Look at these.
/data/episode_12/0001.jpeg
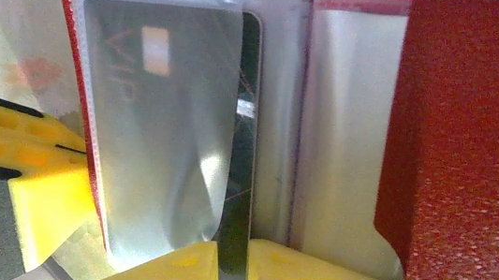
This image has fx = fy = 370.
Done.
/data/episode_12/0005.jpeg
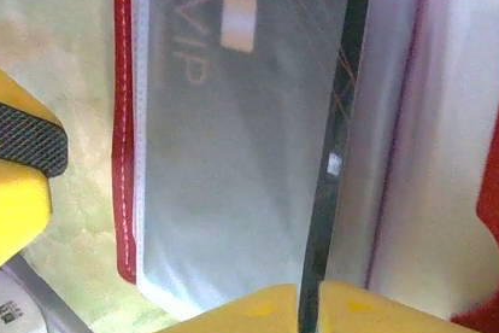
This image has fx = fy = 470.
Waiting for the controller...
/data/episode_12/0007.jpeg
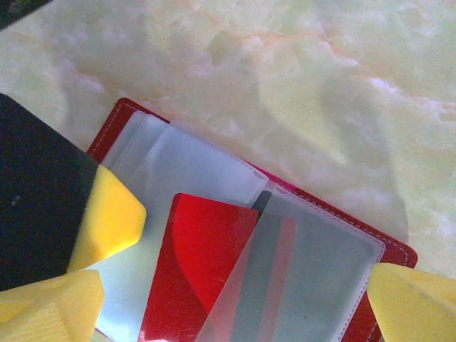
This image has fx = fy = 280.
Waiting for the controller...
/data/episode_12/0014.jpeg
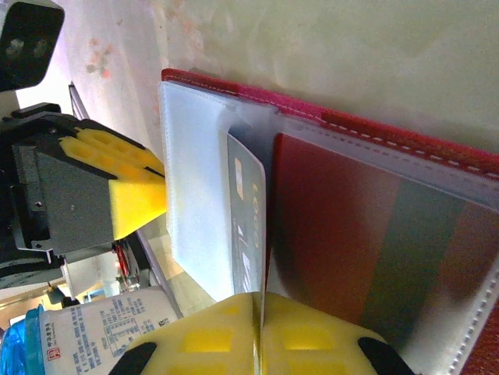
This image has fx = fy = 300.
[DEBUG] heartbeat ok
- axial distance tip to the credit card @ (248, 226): 1.7 centimeters
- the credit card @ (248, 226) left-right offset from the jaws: left by 0.3 centimeters
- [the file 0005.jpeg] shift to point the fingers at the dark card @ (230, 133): left by 1.7 centimeters, up by 2.6 centimeters
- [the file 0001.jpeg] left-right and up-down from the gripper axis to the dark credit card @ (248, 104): right by 0.3 centimeters, up by 4.1 centimeters
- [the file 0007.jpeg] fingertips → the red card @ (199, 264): 2.9 centimeters
